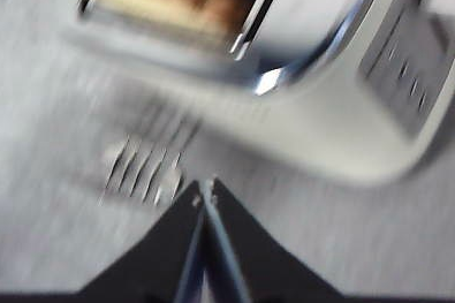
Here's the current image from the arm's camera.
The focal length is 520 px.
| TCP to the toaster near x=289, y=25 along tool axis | 14.8cm |
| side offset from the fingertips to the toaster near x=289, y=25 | right: 4.1cm |
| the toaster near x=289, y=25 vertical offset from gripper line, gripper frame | up: 1.0cm |
